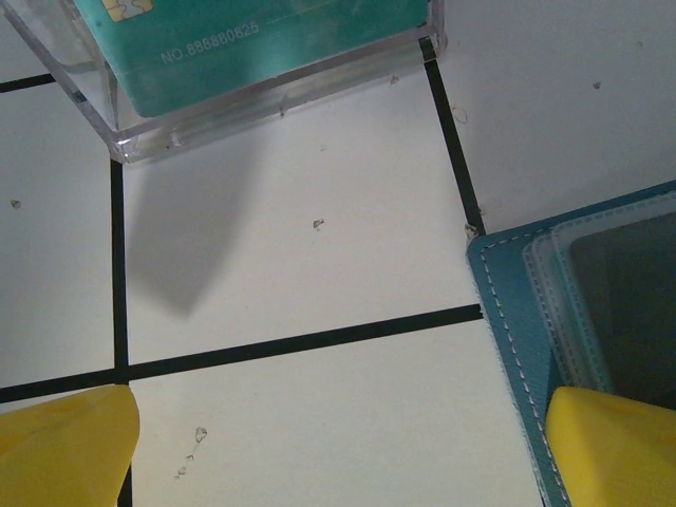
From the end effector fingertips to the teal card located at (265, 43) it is 9.6 centimetres.
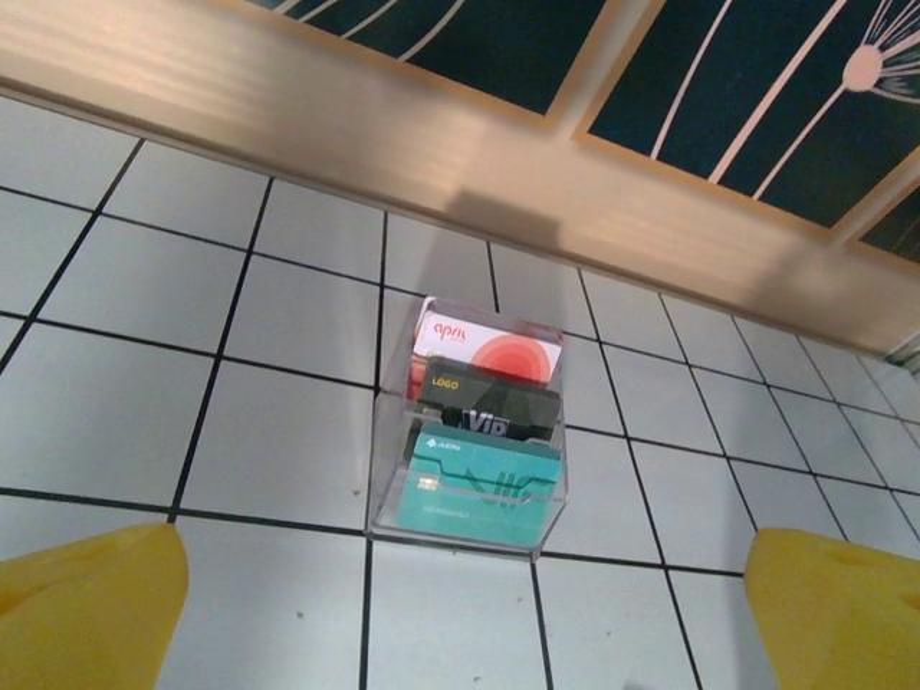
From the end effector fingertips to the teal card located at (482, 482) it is 22.1 centimetres.
